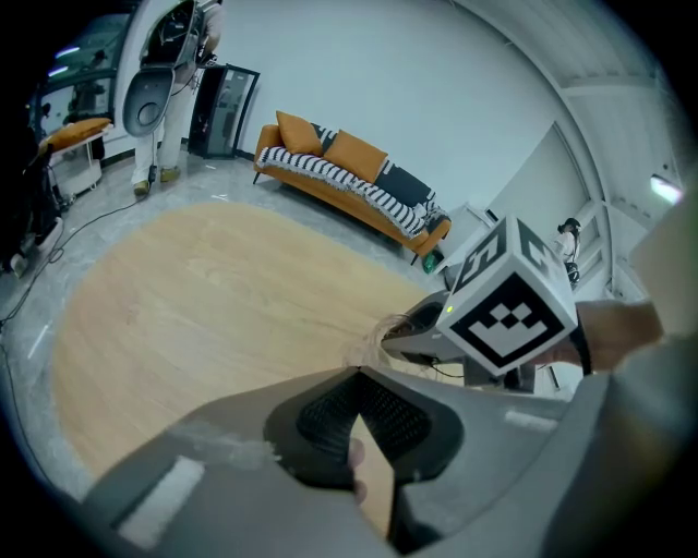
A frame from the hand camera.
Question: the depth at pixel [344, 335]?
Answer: 21.8 centimetres

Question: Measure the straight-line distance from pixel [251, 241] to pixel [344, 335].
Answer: 21.1 centimetres

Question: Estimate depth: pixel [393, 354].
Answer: 18.9 centimetres

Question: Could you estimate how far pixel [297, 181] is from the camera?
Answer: 111.7 centimetres

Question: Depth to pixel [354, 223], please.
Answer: 152.3 centimetres

